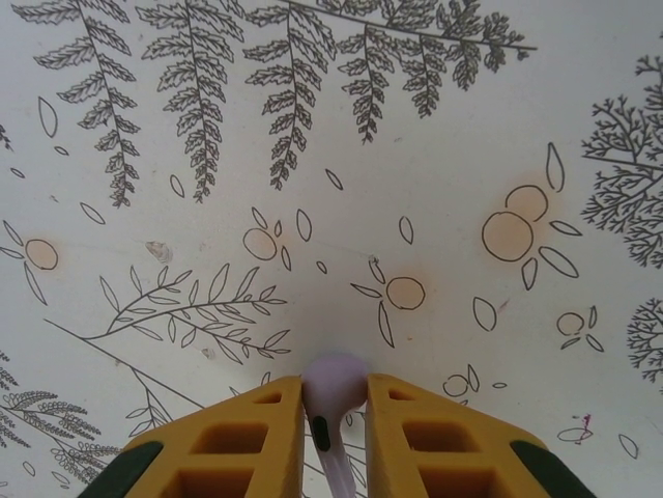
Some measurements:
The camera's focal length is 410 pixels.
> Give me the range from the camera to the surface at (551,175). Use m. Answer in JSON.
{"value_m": 0.079}
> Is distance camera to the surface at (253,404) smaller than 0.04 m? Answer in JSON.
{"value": false}
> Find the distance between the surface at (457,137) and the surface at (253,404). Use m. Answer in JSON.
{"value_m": 0.064}
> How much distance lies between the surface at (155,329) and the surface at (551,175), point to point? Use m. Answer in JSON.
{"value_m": 0.097}
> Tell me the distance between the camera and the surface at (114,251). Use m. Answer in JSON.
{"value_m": 0.097}
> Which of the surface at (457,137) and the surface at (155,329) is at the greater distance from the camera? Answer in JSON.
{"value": "surface at (155,329)"}
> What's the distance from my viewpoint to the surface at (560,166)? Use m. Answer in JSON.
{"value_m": 0.078}
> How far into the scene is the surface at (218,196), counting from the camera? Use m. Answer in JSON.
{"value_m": 0.090}
